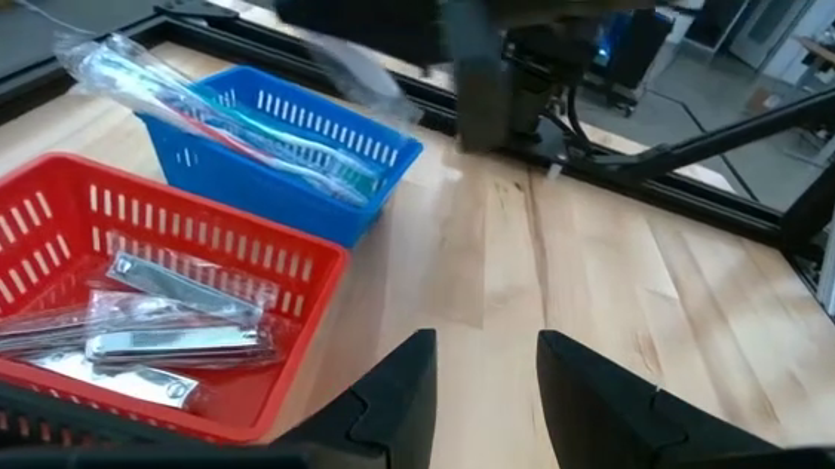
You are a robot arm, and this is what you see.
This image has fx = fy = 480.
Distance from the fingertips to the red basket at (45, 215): 23.8 cm.
